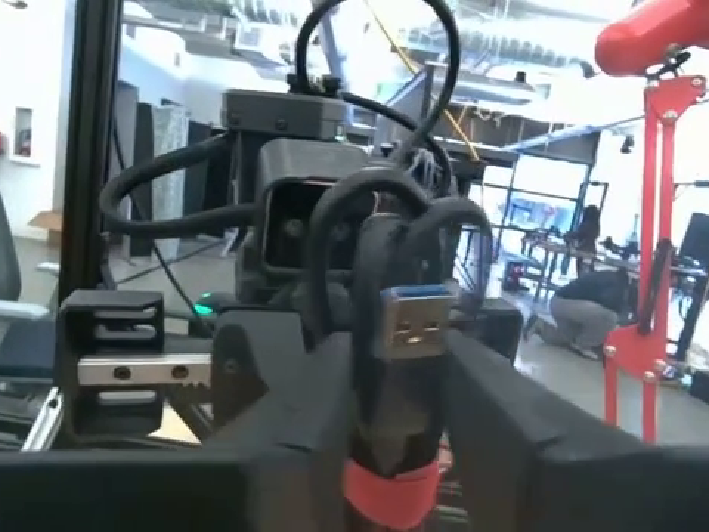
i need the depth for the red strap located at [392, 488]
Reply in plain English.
I'd say 120 millimeters.

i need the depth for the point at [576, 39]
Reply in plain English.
I'd say 4452 millimeters.

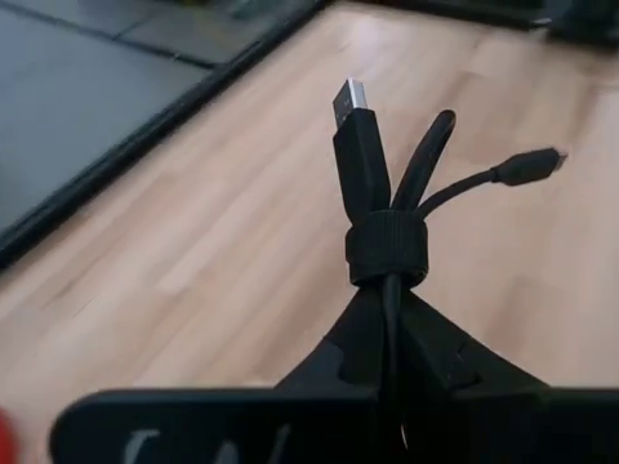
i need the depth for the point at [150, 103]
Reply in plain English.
I'd say 2153 millimeters.

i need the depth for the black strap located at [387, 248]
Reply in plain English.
I'd say 103 millimeters.

